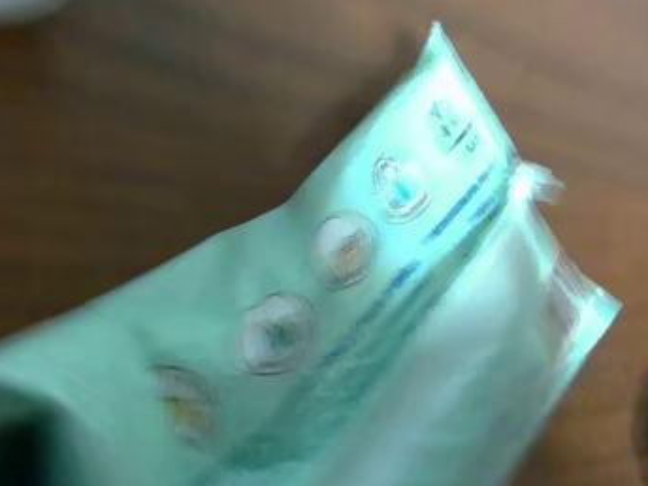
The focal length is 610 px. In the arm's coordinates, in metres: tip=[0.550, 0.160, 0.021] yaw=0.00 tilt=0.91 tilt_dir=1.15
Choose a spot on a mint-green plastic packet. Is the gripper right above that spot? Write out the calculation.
Mint-green plastic packet: at (291, 400)
Where the gripper would land: (300, 436)
Gap right in the picture ≈ -0.002 m
Gap up in the picture ≈ 0.006 m
Picture right, in the arm's axes = (cos(yaw), sin(yaw)) = (cos(0.00), sin(0.00)) = (1.000, 0.000)
Picture up, in the arm's axes = (-sin(yaw), cos(yaw)) = (0.000, 1.000)
Move = gap right × picture right + gap up × picture up = -0.002 × (1.000, 0.000) + 0.006 × (0.000, 1.000) = (-0.002, 0.006) m
Goal = tip + move = (0.550, 0.160) + (-0.002, 0.006) = (0.548, 0.166) m
Distance to move = √((-0.002)² + 0.006²) = 0.006 m
Lined up (within 0.02 m)? 0.006 < 0.02, so yes
